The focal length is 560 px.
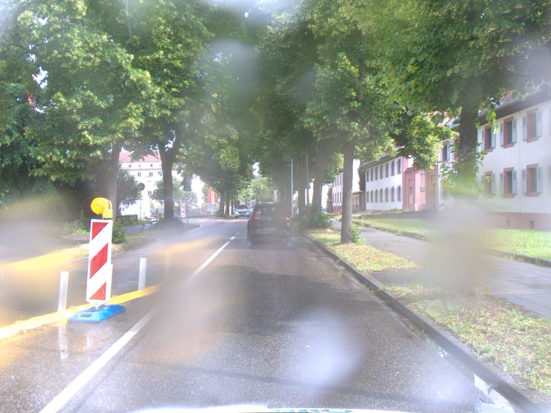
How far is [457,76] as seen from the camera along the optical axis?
809cm

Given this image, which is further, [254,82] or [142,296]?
[254,82]

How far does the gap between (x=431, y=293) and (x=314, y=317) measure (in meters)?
2.12

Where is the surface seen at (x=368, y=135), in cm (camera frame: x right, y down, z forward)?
(309, -225, 1849)

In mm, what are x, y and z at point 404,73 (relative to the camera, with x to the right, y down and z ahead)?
(2023, -1994, 8717)

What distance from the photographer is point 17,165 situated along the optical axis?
92.5 ft

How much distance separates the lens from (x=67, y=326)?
7.25m

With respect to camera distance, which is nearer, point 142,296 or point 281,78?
point 142,296

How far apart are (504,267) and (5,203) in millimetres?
24367

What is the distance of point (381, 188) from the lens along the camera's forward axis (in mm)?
73153

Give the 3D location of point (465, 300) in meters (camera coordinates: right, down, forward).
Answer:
(2.68, 1.27, 7.83)

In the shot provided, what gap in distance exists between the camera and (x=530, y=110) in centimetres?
3185

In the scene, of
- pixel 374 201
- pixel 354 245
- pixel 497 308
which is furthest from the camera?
pixel 374 201

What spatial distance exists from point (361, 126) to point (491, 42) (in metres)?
11.7

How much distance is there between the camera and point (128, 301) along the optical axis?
751cm

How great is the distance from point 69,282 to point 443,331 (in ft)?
15.6

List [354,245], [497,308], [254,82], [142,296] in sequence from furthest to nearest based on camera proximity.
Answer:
[254,82]
[354,245]
[142,296]
[497,308]

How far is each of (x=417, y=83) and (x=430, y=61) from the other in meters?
0.52

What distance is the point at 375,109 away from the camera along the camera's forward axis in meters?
18.3

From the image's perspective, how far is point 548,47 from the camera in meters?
6.98

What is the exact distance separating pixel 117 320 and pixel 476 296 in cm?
500

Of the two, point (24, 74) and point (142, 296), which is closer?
point (142, 296)

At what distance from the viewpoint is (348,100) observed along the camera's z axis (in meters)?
18.6
